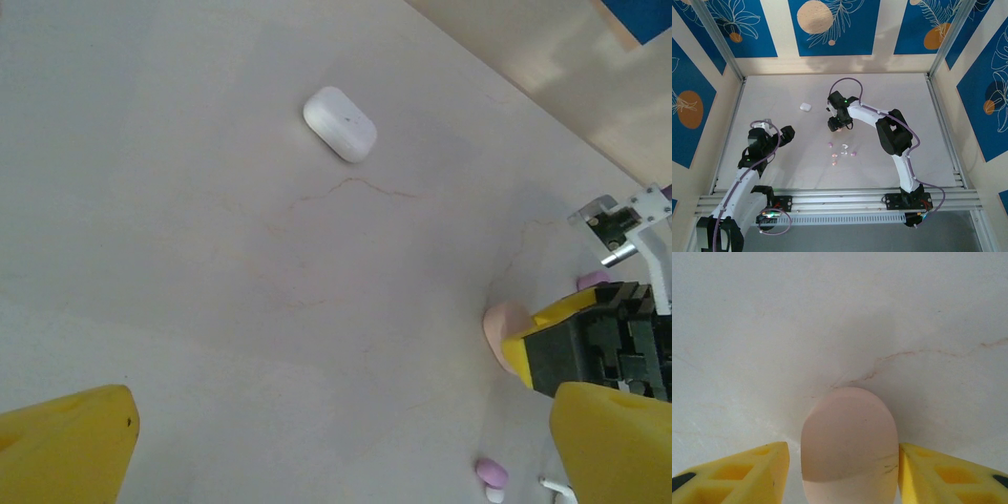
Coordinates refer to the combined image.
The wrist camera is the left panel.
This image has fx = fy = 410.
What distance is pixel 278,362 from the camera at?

Around 224 mm.

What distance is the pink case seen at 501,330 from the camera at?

Around 325 mm.

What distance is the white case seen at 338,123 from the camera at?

Around 298 mm.

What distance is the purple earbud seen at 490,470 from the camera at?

Around 268 mm.

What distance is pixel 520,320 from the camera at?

Around 333 mm.

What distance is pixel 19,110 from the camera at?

Around 197 mm.

